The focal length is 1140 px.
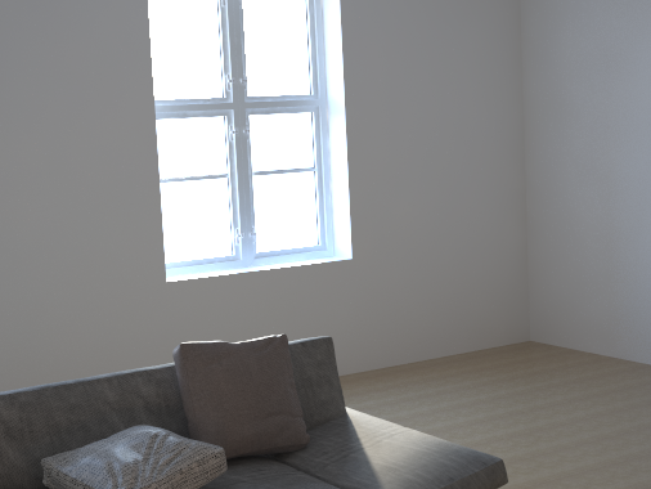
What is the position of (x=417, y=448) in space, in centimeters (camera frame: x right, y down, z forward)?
(28, 63, 354)

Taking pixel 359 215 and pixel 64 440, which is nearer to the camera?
pixel 64 440

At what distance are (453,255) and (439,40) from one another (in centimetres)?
133

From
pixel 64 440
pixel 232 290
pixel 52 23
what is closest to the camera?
pixel 64 440

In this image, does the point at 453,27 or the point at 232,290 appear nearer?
the point at 232,290

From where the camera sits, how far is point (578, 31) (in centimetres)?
693

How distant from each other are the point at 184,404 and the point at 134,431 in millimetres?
261

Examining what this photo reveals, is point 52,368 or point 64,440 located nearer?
point 64,440

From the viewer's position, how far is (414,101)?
6.95 meters

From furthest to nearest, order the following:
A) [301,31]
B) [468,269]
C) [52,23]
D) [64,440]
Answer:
[468,269] → [301,31] → [52,23] → [64,440]

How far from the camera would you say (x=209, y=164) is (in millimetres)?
6528

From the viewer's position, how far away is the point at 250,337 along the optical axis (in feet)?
21.2

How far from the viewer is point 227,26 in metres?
6.50

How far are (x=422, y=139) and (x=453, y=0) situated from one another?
2.90ft

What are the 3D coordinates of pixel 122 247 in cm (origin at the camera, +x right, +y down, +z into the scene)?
(-107, 2, 601)

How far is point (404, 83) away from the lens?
6.90 m

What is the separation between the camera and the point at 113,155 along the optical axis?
235 inches

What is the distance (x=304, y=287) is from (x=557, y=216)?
5.78 ft

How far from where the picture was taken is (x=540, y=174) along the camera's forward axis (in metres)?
7.33

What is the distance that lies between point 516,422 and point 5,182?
9.16 ft

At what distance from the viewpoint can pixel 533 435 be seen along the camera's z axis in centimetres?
535

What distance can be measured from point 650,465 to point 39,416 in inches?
104

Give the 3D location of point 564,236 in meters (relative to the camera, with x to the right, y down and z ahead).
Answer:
(1.50, -0.05, 7.21)
